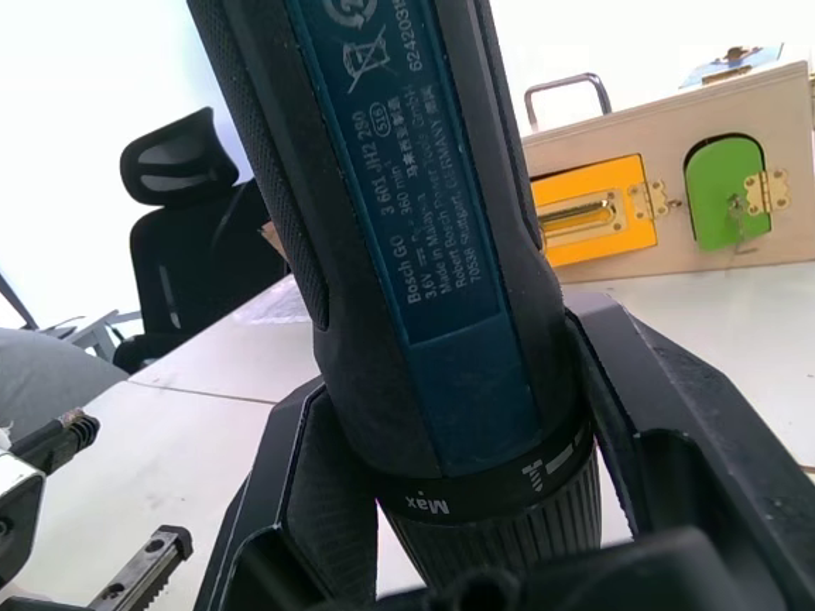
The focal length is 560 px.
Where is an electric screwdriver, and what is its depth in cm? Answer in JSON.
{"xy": [372, 109], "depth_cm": 5.8}
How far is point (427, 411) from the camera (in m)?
0.068
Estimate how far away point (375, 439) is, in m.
0.073
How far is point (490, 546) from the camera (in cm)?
7.6
